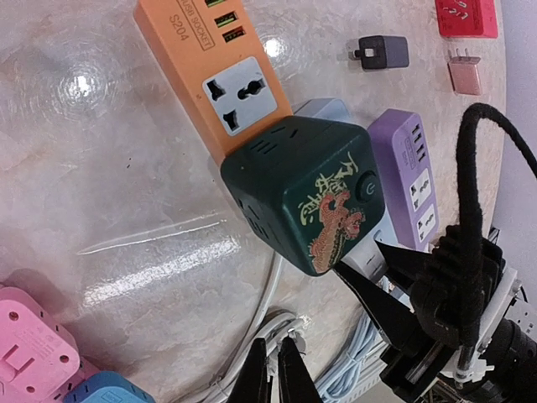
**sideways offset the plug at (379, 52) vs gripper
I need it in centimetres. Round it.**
For the plug at (379, 52): 9 centimetres right.

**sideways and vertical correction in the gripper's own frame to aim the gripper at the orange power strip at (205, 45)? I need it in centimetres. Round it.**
Go 3 centimetres left and 10 centimetres up.

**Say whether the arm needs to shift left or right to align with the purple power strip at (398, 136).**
Right, no doubt.

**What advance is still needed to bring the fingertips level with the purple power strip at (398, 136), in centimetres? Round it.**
About 17 centimetres.

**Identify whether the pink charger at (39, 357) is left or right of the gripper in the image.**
For the pink charger at (39, 357), it's left.

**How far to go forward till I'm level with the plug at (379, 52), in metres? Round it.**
Close to 0.17 metres.

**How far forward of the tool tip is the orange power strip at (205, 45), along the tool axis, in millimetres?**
89 millimetres from the fingertips.

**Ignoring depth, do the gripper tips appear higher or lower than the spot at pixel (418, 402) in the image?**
In the image, the gripper tips appear higher than the spot at pixel (418, 402).

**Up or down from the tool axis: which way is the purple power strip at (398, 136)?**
Move up.

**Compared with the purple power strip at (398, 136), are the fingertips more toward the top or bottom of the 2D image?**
The fingertips are closer to the bottom edge than the purple power strip at (398, 136).

